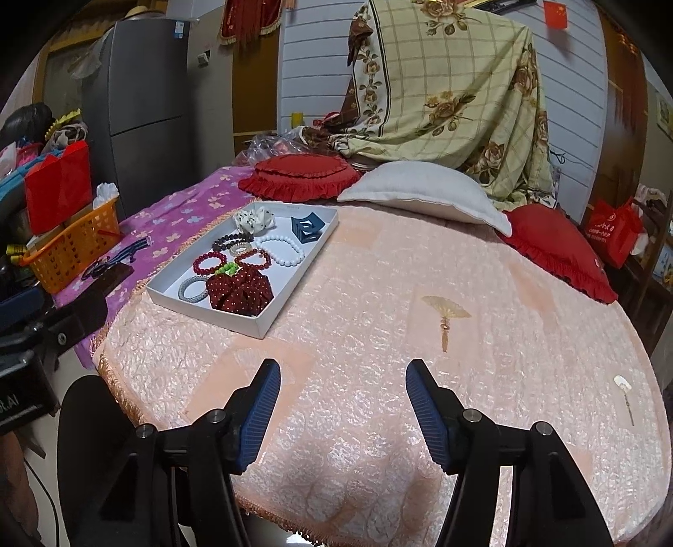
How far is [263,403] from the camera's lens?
0.089m

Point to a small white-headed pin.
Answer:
[625,388]

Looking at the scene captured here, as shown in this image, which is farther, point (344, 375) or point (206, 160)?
point (206, 160)

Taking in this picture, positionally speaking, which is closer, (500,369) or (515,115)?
(500,369)

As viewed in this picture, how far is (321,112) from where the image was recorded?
1117 mm

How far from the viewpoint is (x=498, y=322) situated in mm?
331

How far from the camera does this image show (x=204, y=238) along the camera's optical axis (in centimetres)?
42.0

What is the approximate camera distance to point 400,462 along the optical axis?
7.46 inches

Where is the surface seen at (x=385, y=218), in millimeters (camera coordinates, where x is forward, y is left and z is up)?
(572, -108, 185)

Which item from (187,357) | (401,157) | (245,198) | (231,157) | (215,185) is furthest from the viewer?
(231,157)

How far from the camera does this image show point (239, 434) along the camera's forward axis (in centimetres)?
6.7

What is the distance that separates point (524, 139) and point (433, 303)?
99.3 cm

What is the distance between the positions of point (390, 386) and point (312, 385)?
0.079 metres

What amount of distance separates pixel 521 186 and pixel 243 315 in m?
1.226

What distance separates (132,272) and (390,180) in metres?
0.613

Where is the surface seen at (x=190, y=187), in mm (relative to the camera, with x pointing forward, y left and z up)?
(784, 548, 409)

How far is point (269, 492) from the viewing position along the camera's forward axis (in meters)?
0.164

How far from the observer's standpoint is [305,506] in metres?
0.158
